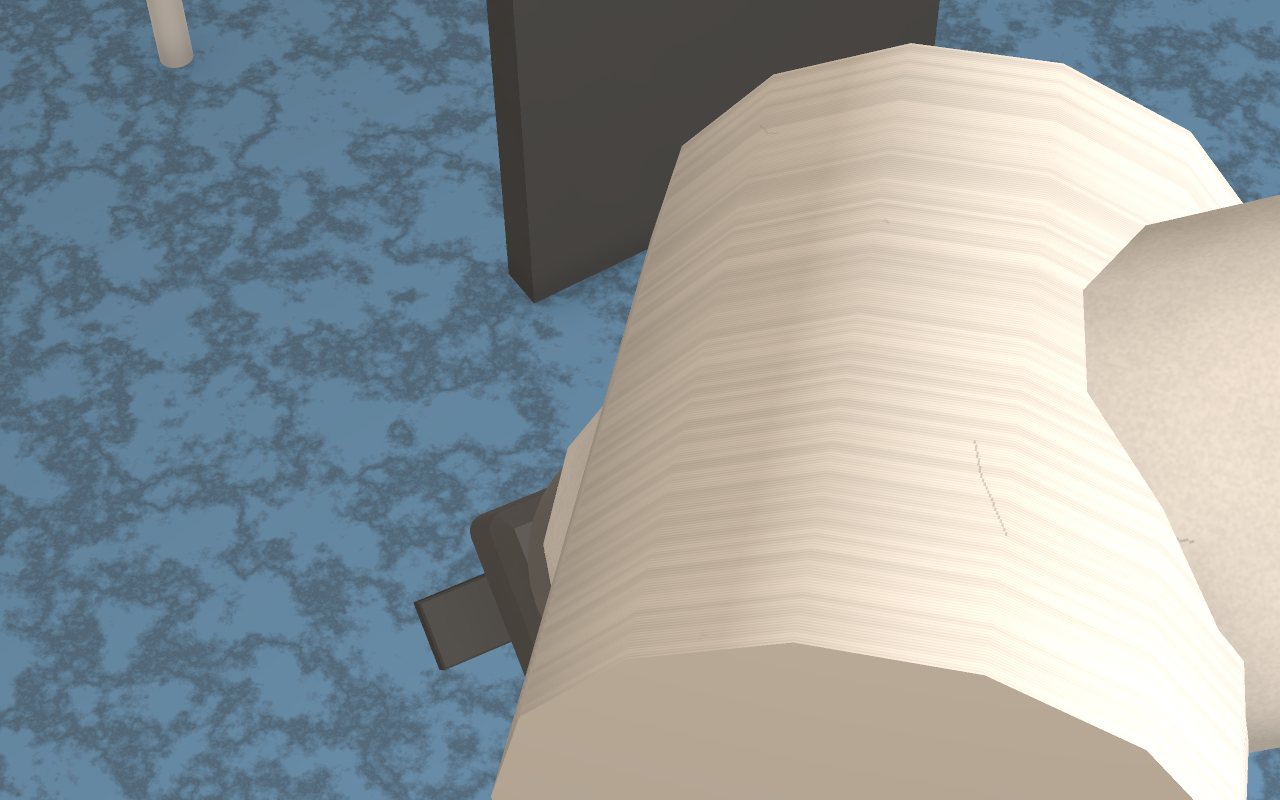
1. How far is the spot at pixel (x=401, y=633) from where the picture was taken?
A: 3.1 metres
B: 1.5 metres
B: 1.5 metres
2. How much farther off is the spot at pixel (x=353, y=67) than the spot at pixel (x=561, y=769)?
A: 3.3 metres
B: 1.5 metres
B: 1.5 metres
3. Estimate the camera's range to the spot at pixel (x=517, y=623).
A: 0.5 metres
B: 0.8 metres
C: 1.4 metres
D: 0.3 metres
A: 0.5 metres
4. Which of the spot at pixel (x=640, y=597) or the spot at pixel (x=121, y=513) is the shorter distance from the camera?
A: the spot at pixel (x=121, y=513)
B: the spot at pixel (x=640, y=597)
B: the spot at pixel (x=640, y=597)
5. Find the depth of the spot at pixel (x=485, y=783).
A: 1.4 metres
B: 0.9 metres
C: 0.5 metres
A: 1.4 metres
6. Calculate the distance from the spot at pixel (x=121, y=513) to the spot at pixel (x=517, y=623).
A: 1.1 metres
B: 0.8 metres
C: 2.5 metres
D: 1.7 metres
A: 1.1 metres
